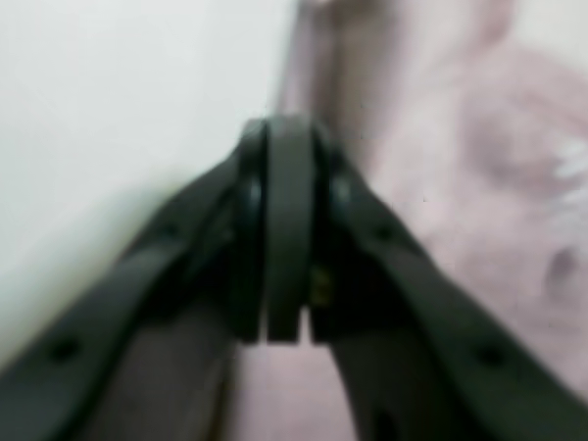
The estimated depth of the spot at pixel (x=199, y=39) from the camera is 14.1 centimetres.
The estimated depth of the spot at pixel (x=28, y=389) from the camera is 5.8 centimetres.
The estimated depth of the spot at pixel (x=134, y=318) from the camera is 6.9 centimetres.
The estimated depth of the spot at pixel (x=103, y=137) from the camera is 13.3 centimetres.
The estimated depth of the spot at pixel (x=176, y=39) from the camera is 13.8 centimetres.
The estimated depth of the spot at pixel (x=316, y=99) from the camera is 16.2 centimetres.
